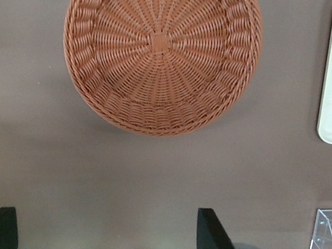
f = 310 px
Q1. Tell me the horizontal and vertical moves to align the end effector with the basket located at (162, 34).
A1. 63 millimetres to the right; 124 millimetres up

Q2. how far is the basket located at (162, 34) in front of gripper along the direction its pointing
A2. 347 millimetres

